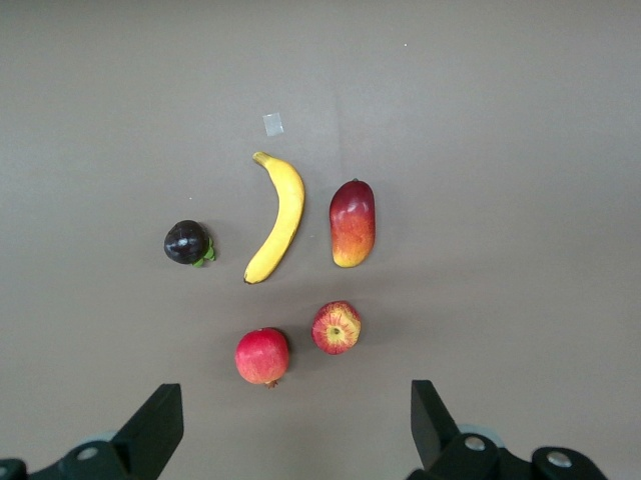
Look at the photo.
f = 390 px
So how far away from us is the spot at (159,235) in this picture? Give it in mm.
~579mm.
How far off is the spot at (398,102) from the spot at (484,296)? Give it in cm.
~31.1cm.
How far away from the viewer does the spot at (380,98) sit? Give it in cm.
~54.2cm.
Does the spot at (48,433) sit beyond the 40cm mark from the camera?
Yes.
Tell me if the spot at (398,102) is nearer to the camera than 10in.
No.
